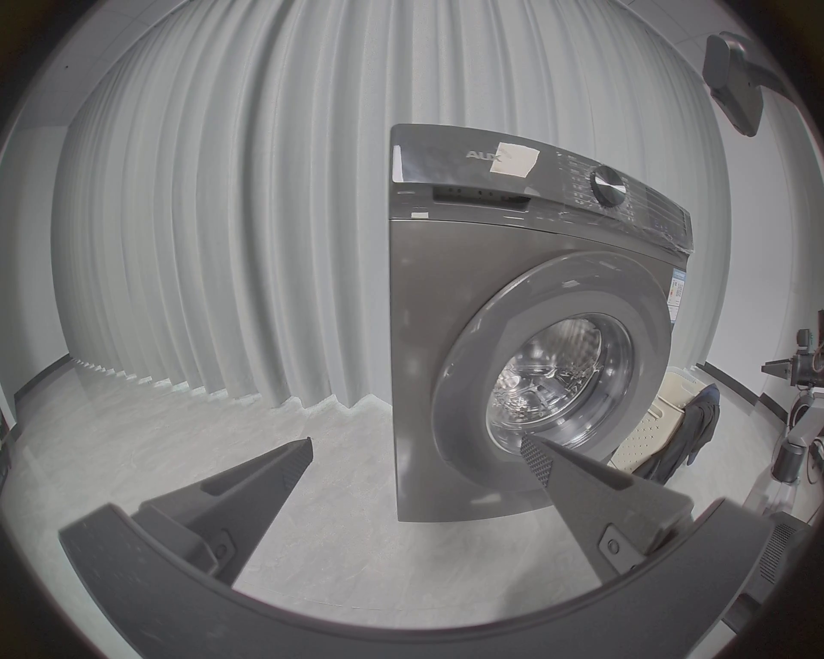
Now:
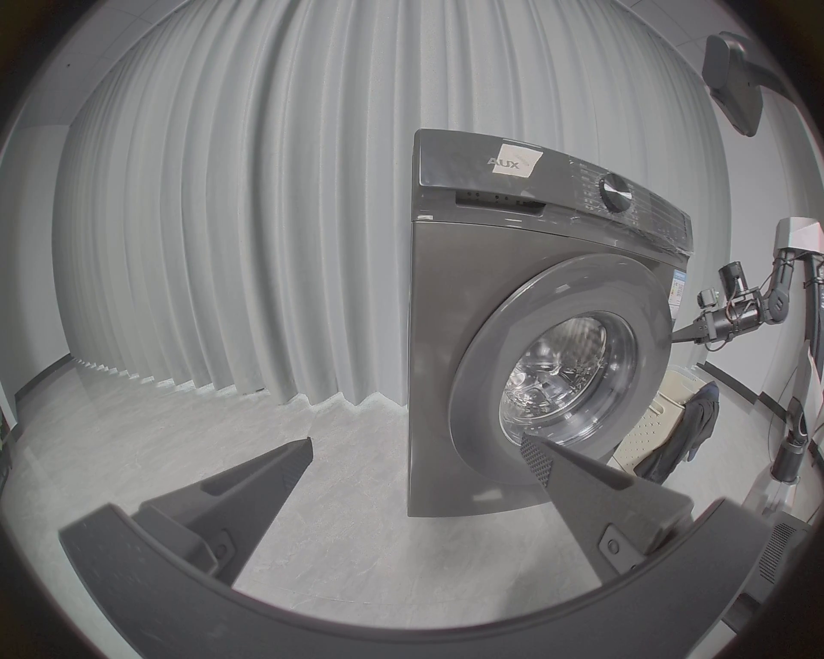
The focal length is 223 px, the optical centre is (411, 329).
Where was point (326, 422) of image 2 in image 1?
[319, 424]
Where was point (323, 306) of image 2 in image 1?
[316, 307]
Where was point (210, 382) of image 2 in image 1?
[202, 384]
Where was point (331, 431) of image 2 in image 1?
[324, 433]
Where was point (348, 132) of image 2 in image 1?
[339, 131]
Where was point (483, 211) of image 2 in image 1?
[464, 207]
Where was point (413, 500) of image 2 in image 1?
[402, 505]
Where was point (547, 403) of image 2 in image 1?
[541, 407]
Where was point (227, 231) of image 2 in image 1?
[220, 233]
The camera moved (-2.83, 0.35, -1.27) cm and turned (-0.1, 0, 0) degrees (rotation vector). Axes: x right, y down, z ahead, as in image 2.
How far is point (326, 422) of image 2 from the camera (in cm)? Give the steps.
In image 1: (319, 424)
Lens distortion: too large to triangulate
Depth ≈ 86.9 cm
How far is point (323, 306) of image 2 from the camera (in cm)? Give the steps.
In image 1: (316, 307)
Lens distortion: small
Without the rotation = (316, 307) rotated by (0.1, 0, 0) degrees = (316, 307)
Shift in x = 316 − 323 = -7 px, too small to triangulate
Depth ≈ 86.2 cm
